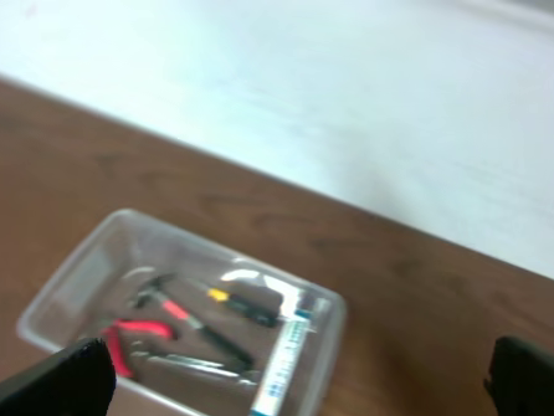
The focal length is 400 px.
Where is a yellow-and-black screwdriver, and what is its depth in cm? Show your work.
Position in the image: (240, 304)
Opposite edges: (188, 281), (276, 322)
Span in pixels = sqrt((276 - 188)^2 + (322 - 281)^2) = 97 px
Actual span ≈ 14.2 cm
Distance = focal length * actual span / span in pixels = 400 * 14.2 / 97 = 58.6 cm
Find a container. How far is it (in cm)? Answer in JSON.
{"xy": [145, 273], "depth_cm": 58.6}
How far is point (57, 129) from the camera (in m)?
0.753
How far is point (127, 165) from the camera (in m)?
0.718
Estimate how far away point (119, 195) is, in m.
0.673
